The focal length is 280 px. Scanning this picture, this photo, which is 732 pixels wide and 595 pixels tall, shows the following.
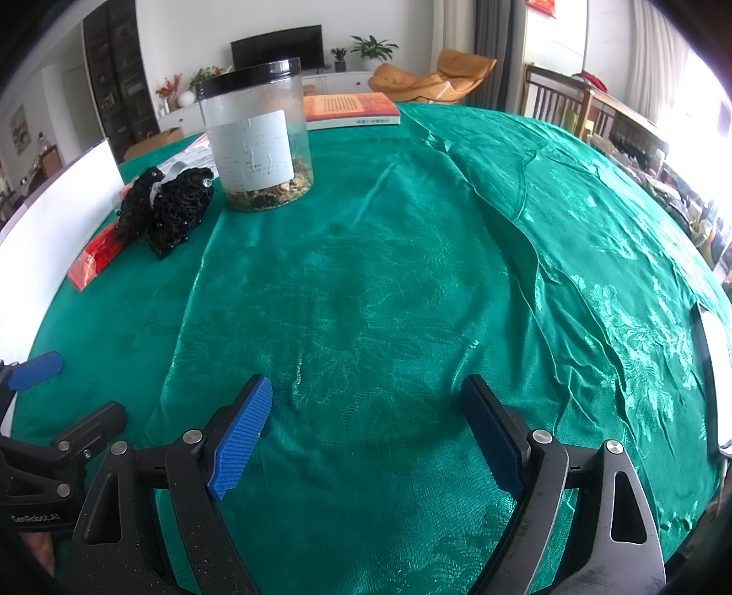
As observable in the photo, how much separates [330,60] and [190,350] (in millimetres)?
3043

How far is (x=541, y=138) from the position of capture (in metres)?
0.385

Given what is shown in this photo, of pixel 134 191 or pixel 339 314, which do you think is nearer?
pixel 339 314

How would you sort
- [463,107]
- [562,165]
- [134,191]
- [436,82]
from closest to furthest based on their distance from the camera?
[134,191] < [562,165] < [463,107] < [436,82]

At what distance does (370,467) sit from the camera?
0.103 metres

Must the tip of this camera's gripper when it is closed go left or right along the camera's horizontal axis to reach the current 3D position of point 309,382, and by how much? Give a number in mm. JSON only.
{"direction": "left", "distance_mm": 26}

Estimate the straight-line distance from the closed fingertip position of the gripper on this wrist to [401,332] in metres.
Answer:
0.033

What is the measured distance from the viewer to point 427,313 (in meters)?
0.153

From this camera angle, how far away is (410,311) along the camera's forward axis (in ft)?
0.507

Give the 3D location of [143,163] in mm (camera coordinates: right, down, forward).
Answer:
(-442, -282, 392)

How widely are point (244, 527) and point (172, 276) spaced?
0.178 metres

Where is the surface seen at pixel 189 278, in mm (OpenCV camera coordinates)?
(-125, -18, 178)

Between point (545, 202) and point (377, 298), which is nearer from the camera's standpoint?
point (377, 298)

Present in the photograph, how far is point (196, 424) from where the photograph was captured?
0.372ft

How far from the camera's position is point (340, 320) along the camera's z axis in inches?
5.96

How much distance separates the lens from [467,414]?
10.6 cm

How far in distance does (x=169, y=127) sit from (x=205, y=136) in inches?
115.44

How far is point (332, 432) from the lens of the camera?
0.374ft

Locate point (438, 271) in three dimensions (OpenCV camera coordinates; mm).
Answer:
(48, -20, 173)

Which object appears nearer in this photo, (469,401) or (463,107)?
(469,401)

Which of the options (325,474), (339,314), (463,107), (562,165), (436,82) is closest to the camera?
(325,474)

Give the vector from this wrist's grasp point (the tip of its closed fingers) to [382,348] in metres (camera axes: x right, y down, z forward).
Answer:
(0.009, -0.014, 0.011)

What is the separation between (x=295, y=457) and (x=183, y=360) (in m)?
0.086

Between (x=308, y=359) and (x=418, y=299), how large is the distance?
69 mm

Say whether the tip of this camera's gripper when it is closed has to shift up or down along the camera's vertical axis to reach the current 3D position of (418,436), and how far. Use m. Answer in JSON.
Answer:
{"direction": "down", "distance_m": 0.021}

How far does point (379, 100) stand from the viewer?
0.398 meters

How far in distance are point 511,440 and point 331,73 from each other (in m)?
2.988
